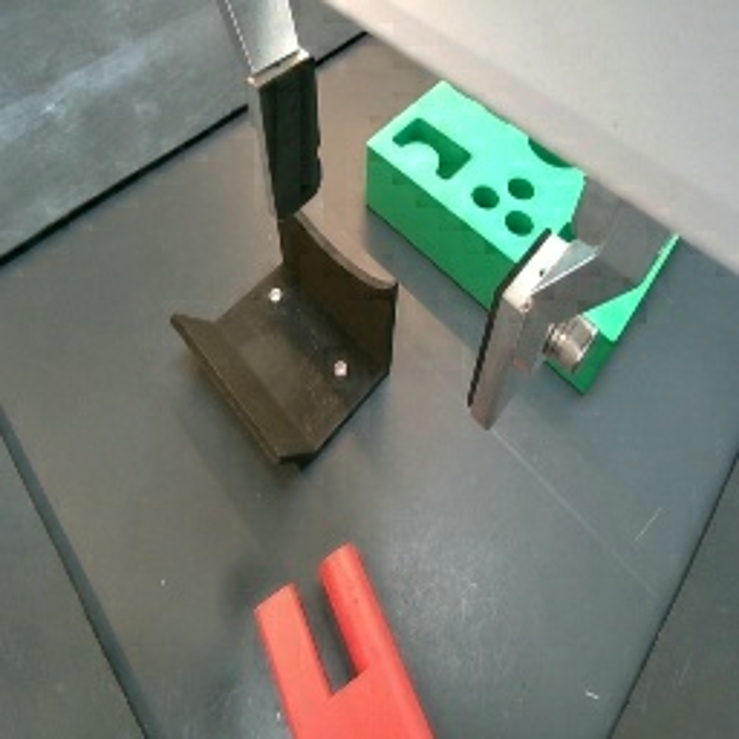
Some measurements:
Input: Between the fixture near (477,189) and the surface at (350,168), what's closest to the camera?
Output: the fixture near (477,189)
